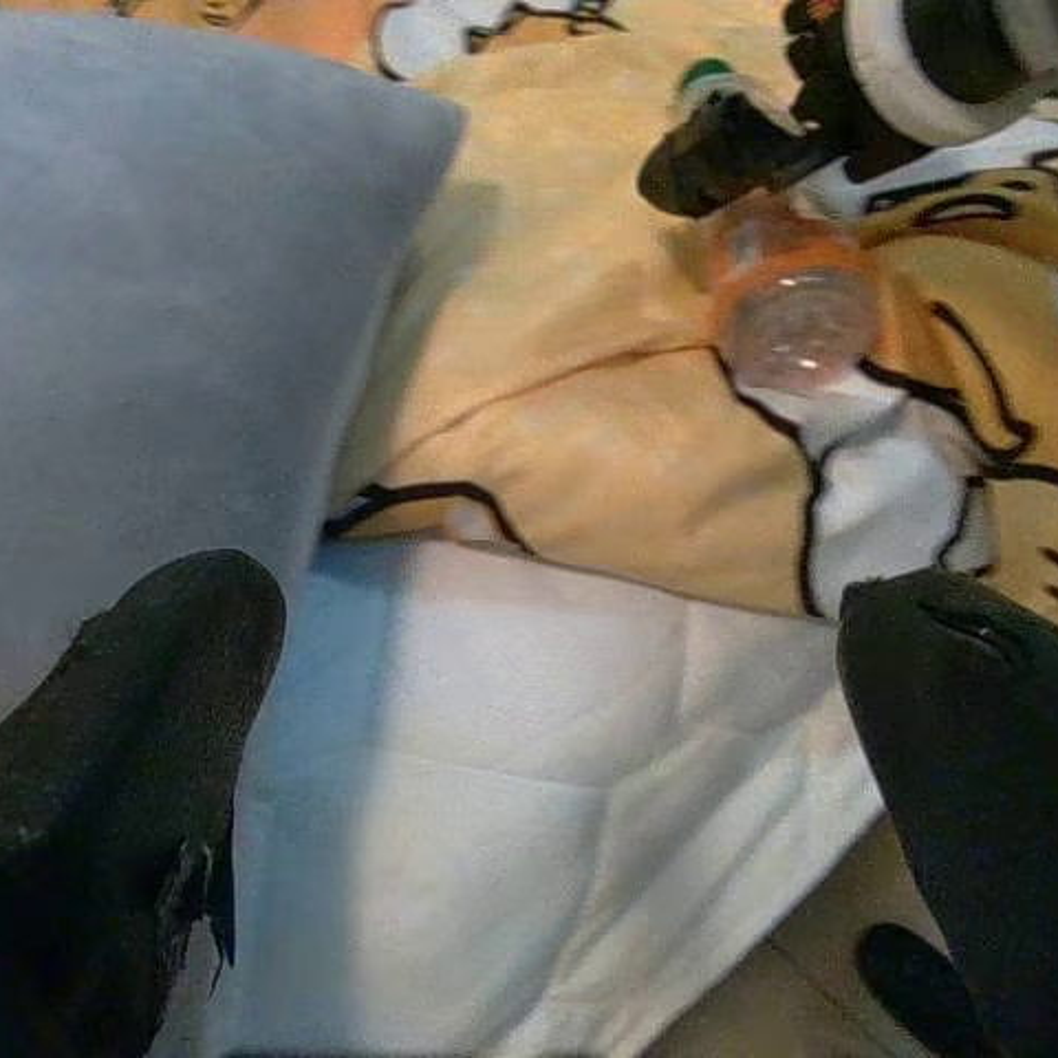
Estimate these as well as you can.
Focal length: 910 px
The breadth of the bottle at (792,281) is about 5 cm.
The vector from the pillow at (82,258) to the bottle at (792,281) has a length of 21 cm.
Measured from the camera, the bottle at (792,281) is 30 cm away.
